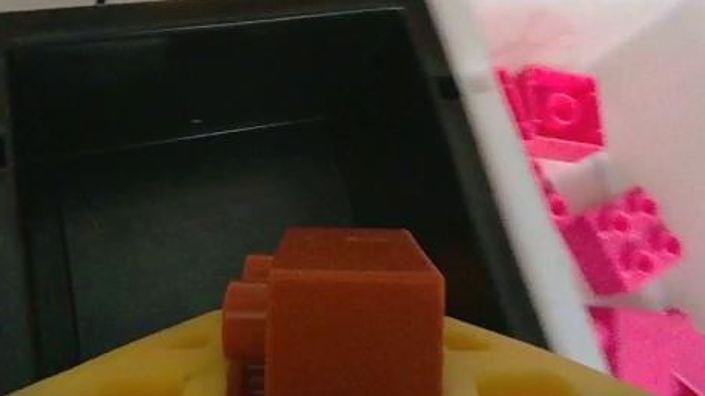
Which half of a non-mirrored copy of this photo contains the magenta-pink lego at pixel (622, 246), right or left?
Right.
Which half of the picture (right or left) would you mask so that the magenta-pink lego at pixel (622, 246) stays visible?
Left.
